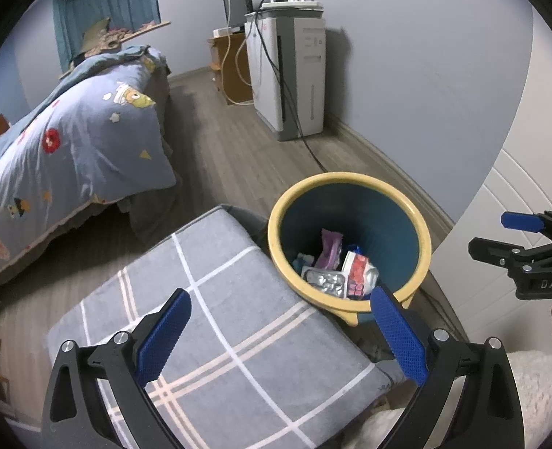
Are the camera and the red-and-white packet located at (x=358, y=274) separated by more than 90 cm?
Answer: no
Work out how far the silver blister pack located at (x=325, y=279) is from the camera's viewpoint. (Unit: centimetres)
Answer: 42.6
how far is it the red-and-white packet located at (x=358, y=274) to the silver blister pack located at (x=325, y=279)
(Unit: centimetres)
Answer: 7.2
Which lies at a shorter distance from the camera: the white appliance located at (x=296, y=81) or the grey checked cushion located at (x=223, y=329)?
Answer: grey checked cushion
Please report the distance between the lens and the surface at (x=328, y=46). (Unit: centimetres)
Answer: 73.2
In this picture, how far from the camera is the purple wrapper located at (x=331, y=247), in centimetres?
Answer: 47.0
